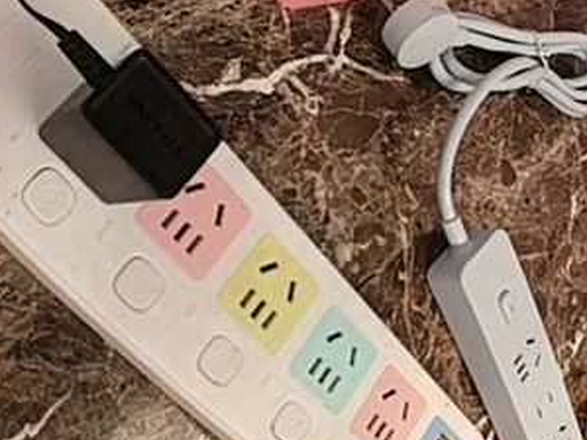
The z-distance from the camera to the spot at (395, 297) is 32.6 cm.
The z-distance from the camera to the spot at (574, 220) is 42.7 cm.
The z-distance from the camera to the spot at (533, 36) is 36.6 cm.
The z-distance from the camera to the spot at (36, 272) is 20.5 cm.
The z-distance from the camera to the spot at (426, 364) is 33.8 cm.
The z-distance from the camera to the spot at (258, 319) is 24.4 cm.
